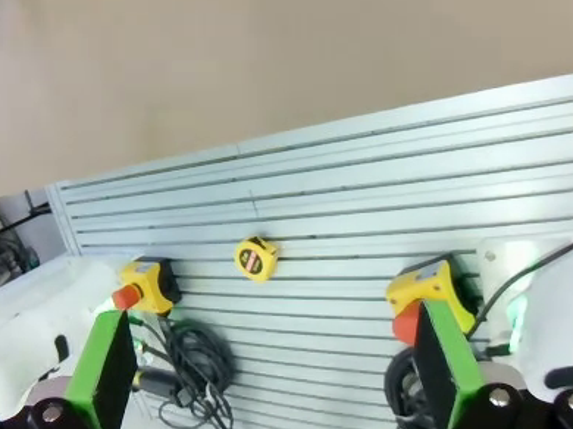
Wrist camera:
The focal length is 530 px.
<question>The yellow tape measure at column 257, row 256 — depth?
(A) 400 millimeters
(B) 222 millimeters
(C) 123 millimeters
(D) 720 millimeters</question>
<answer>(D) 720 millimeters</answer>
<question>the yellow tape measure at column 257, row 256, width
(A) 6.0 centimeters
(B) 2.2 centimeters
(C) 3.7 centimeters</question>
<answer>(A) 6.0 centimeters</answer>
